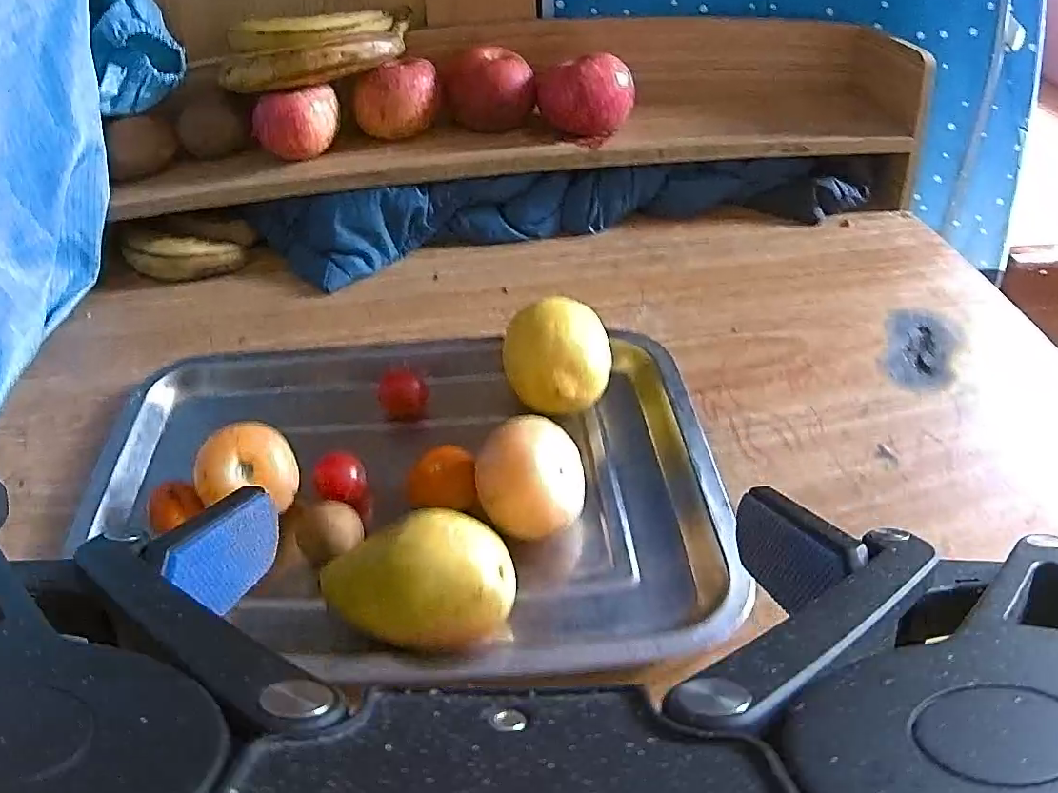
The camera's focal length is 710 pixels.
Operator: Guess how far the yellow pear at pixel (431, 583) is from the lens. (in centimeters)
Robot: 23.1 centimeters.
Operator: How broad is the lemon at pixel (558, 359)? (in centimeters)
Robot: Probably around 5.2 centimeters.
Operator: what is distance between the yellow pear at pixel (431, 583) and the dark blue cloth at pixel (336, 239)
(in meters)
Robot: 0.299 meters
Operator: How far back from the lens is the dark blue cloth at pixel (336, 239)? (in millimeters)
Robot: Maybe 476 millimeters.
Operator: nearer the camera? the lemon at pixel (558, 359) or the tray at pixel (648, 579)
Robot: The tray is closer to the camera.
